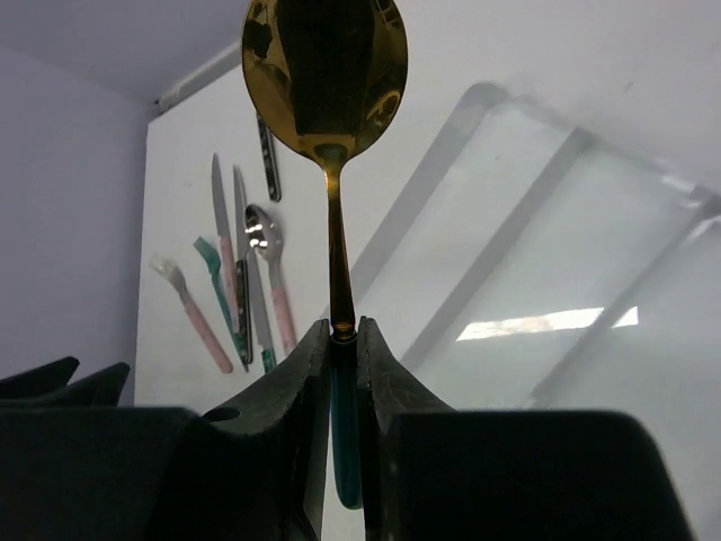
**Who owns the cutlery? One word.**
Unknown

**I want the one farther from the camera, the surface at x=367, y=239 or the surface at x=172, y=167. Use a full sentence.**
Depth comparison of the surface at x=367, y=239 and the surface at x=172, y=167: the farther is the surface at x=172, y=167.

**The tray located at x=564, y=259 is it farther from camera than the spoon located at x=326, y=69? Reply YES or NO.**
YES

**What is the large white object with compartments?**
It is a divided tray, like a cutlery organizer.

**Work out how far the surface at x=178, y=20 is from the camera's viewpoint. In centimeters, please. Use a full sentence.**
In camera coordinates, the surface at x=178, y=20 has a depth of 53.1 centimeters.

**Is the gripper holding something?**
Yes, the gripper is holding a spoon.

